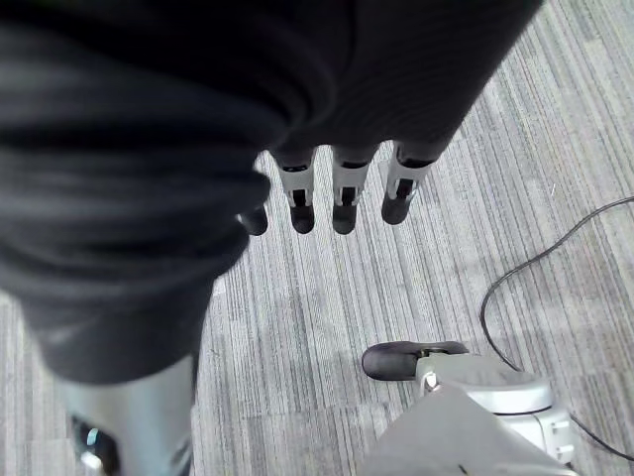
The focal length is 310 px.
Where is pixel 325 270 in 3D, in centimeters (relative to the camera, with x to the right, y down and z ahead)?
(4.4, 3.6, 61.9)

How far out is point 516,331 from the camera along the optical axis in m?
0.568

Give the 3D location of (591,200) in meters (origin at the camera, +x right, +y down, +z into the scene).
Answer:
(0.537, -0.095, 0.582)

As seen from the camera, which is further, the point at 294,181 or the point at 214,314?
the point at 214,314

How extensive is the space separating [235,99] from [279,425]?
651 millimetres

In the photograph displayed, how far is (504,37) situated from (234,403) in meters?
0.678

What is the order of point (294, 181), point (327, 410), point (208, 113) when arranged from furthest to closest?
point (327, 410) → point (294, 181) → point (208, 113)

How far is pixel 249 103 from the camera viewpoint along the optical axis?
6.4 cm

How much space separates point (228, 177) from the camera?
7.1 centimetres

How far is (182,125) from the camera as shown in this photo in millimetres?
61

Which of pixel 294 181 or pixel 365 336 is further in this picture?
pixel 365 336

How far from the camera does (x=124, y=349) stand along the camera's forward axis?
0.315 feet

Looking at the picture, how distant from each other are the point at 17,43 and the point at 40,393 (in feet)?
3.048

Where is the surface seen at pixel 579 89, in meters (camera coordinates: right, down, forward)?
(0.551, -0.324, 0.622)

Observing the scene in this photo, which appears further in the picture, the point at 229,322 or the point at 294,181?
the point at 229,322

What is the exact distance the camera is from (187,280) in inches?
3.56

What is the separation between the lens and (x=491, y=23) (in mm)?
80

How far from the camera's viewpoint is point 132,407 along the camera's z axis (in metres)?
0.110

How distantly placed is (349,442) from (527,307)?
0.407 m

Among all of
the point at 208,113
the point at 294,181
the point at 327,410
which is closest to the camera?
the point at 208,113

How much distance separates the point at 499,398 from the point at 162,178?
0.329 meters

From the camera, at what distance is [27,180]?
60 millimetres

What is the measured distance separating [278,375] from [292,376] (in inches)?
1.11
